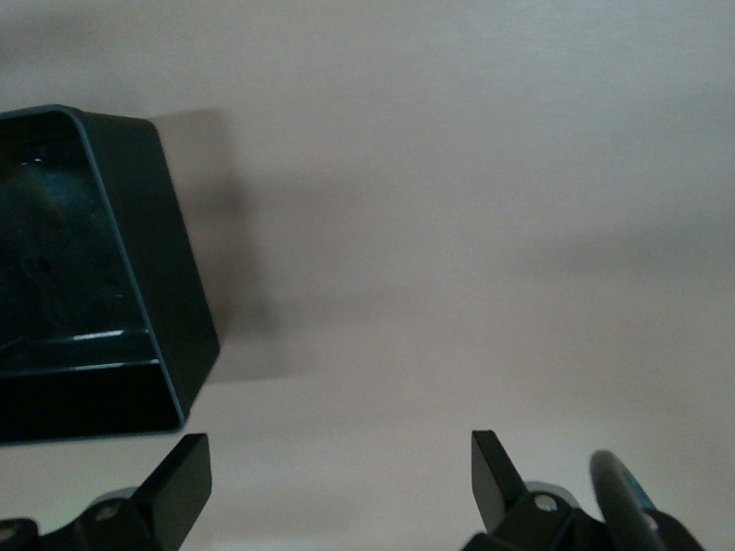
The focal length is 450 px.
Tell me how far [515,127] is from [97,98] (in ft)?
1.094

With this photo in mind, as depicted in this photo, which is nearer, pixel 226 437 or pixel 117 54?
pixel 117 54

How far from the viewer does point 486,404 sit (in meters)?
0.430

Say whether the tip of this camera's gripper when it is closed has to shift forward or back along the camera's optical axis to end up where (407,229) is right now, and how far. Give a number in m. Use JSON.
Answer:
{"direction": "forward", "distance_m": 0.211}

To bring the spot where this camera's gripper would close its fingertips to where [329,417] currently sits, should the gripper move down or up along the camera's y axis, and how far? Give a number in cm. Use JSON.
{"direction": "down", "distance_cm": 8.2}

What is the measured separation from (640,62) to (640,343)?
233 mm

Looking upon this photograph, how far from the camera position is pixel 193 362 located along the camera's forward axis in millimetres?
349

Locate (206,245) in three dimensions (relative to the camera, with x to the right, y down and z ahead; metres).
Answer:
(-0.146, -0.029, 0.393)

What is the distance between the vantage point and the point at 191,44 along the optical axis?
1.104 ft

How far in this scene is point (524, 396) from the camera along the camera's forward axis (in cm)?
42.4

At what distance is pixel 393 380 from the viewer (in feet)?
1.407

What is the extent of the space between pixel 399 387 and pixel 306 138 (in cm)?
24.4

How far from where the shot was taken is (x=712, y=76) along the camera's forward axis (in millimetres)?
317

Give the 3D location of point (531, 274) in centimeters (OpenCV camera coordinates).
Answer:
(13.8, -0.2, 38.1)

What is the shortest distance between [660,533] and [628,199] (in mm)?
320

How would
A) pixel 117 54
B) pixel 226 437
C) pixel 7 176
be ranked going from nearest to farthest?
1. pixel 117 54
2. pixel 7 176
3. pixel 226 437

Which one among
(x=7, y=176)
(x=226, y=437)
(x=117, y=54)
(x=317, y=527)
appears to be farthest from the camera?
(x=317, y=527)

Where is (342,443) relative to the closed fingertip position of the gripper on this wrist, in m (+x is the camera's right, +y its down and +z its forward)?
(-0.018, 0.113, 0.297)

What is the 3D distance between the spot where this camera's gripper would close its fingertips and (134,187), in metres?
0.239

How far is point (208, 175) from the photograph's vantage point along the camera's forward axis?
371 millimetres

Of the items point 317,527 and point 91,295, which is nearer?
point 91,295

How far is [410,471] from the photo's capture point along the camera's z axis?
46.7cm

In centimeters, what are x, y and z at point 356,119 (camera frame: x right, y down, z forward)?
(-1.1, -12.3, 34.7)

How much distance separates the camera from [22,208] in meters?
0.376

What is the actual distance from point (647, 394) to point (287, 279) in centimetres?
35.1

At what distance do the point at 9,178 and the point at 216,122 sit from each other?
182 millimetres

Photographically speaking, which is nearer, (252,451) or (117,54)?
(117,54)
